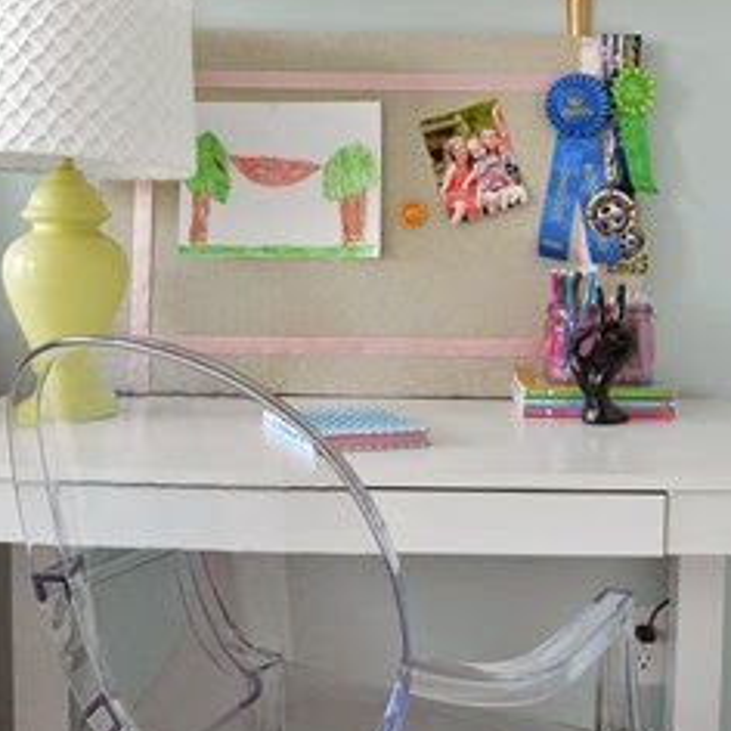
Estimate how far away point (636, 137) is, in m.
1.466
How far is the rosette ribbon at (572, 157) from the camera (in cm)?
147.9
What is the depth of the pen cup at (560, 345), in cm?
140.1
